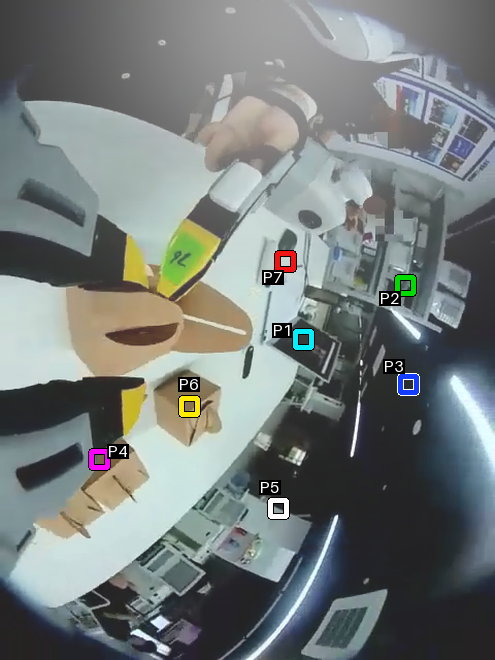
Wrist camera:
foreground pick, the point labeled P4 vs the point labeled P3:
point labeled P4
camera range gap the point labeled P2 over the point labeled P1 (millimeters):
1788
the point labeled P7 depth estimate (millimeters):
701
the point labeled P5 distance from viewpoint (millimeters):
3839
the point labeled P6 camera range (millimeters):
333
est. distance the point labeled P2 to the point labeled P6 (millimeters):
3541
